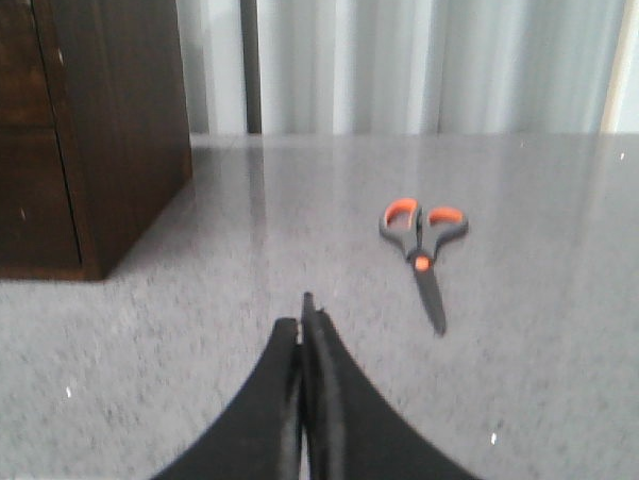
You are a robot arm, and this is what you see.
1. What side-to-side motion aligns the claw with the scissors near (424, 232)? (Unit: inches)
My estimate is 4 inches right.
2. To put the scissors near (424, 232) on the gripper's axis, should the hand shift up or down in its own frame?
It's down.
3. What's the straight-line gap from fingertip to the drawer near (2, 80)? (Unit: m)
roughly 0.31 metres
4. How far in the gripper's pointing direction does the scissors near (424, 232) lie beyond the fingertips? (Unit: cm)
Roughly 32 centimetres.
